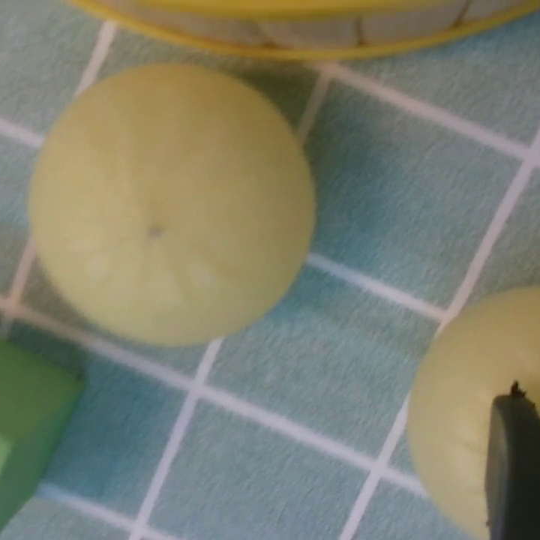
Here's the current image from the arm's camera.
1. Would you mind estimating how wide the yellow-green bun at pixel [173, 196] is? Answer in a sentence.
The span of the yellow-green bun at pixel [173, 196] from edge to edge is 52 millimeters.
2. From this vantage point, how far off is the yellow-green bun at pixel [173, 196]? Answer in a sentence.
Relative to the camera, the yellow-green bun at pixel [173, 196] sits at a depth of 118 millimeters.
